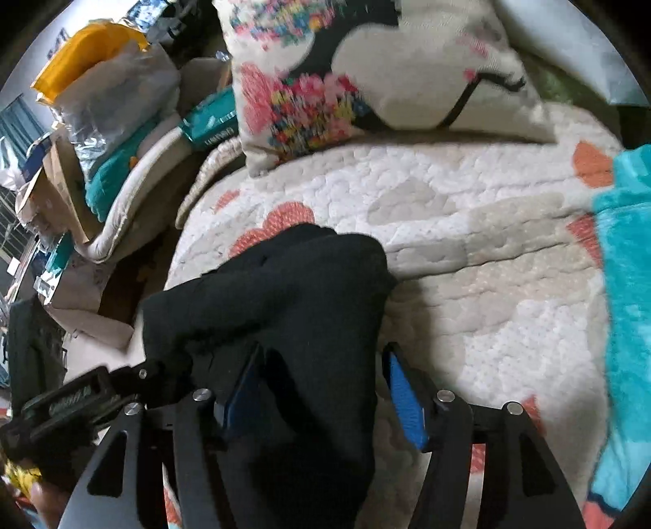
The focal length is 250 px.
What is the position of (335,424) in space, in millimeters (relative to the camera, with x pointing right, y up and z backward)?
(6, -64, -98)

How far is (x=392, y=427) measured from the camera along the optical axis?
12.8cm

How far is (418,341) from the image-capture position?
146mm

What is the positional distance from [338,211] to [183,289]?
144mm

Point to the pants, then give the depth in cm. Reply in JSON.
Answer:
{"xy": [285, 305], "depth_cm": 12.7}

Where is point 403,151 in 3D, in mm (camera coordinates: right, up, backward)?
(81, 128, -217)

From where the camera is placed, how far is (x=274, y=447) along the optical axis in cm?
9.6

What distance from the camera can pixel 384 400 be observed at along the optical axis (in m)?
0.14

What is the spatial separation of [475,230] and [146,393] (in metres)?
0.23

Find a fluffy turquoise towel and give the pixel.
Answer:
(627, 305)

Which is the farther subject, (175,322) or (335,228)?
(335,228)

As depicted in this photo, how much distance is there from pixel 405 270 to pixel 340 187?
0.366 ft

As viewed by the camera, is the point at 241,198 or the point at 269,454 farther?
the point at 241,198

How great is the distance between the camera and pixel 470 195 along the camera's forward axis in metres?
0.17

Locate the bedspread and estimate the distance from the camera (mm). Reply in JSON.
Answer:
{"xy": [488, 252], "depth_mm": 141}

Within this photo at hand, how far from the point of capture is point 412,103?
0.18m

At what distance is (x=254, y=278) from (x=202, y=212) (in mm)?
261

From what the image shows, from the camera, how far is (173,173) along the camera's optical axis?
368 millimetres

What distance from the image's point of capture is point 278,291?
0.13 m

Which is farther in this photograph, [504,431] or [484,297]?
[484,297]
